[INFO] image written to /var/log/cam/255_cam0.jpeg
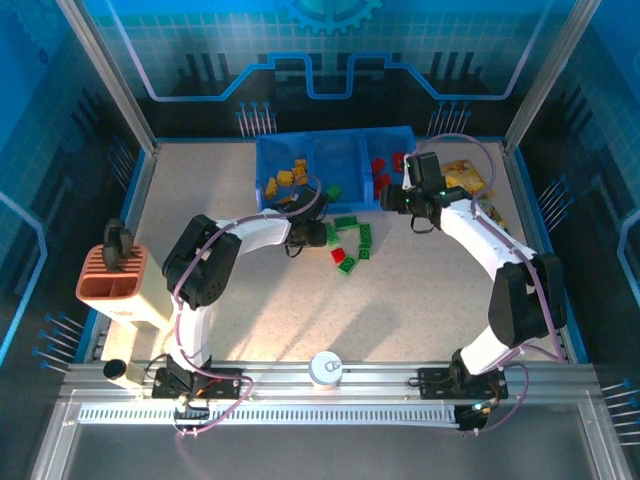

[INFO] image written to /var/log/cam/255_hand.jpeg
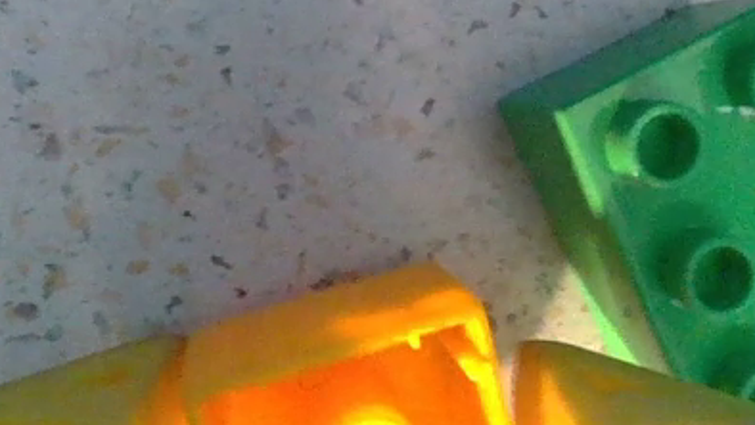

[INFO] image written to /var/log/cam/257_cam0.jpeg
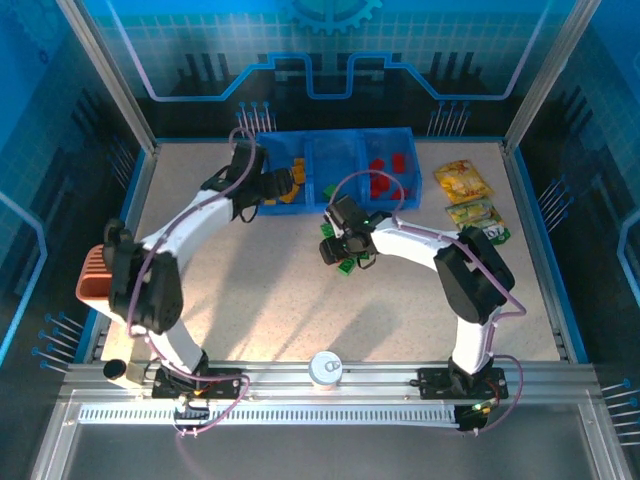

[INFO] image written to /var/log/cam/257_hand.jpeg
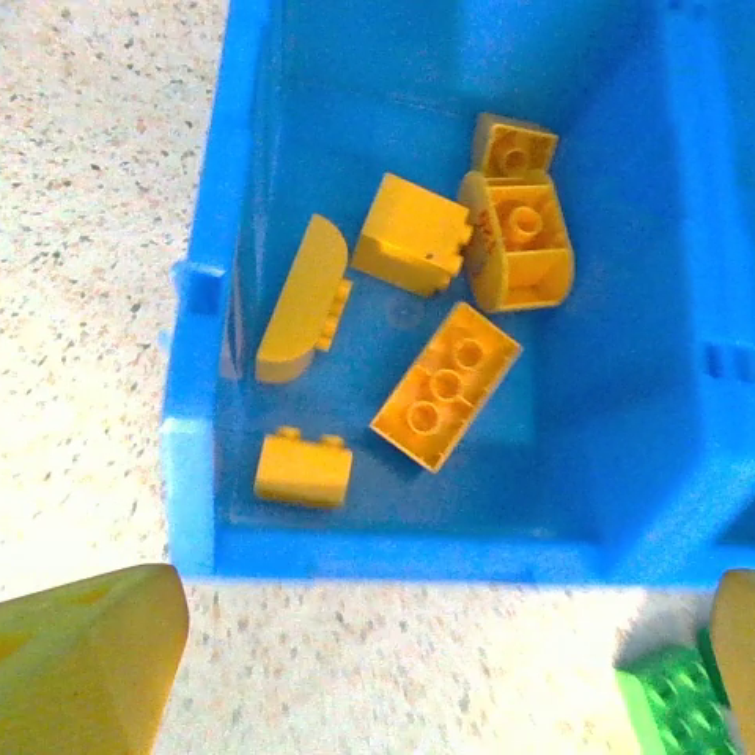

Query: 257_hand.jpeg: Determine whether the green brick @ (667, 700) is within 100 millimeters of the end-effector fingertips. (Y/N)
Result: N
